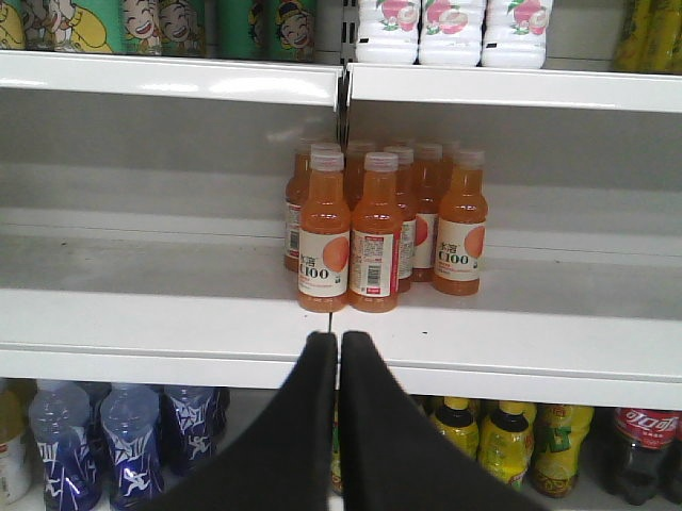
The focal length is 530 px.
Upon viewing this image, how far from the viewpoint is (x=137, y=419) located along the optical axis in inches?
26.47

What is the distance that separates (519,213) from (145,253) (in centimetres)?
59.4

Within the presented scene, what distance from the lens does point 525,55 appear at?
0.525 m

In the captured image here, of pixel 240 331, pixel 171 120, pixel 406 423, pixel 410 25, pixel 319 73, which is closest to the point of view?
pixel 406 423

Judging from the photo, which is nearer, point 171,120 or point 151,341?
point 151,341

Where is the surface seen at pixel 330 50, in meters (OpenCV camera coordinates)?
(-0.012, -0.279, 0.783)

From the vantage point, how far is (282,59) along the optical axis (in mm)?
715

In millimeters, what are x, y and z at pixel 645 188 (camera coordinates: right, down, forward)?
(481, -80, 838)

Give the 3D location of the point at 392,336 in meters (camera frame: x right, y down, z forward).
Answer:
(0.062, 0.112, 0.610)

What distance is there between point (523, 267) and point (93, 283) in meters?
0.627

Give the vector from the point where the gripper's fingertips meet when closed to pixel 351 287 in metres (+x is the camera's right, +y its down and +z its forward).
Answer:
(0.015, 0.031, 0.547)

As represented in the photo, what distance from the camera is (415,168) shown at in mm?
728

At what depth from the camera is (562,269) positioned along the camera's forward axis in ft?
2.740

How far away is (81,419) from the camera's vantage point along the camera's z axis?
2.204 feet

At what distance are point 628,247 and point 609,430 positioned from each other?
289mm

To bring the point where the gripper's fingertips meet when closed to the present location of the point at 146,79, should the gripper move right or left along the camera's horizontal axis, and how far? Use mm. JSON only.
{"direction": "left", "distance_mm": 165}

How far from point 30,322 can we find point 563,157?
764mm

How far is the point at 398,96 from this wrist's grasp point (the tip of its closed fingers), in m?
0.374

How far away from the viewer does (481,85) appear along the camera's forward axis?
453mm

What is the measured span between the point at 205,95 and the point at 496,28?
11.46 inches

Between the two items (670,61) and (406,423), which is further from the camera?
(670,61)

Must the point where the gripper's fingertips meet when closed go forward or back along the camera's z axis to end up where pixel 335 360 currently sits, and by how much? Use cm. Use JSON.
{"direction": "back", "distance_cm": 1.9}

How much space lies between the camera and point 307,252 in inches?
25.22

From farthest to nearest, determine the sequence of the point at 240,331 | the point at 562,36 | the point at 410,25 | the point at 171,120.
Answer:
1. the point at 171,120
2. the point at 562,36
3. the point at 240,331
4. the point at 410,25

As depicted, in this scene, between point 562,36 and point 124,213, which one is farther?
point 124,213

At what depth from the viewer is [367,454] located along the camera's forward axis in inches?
2.83

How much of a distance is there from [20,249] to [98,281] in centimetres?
18.9
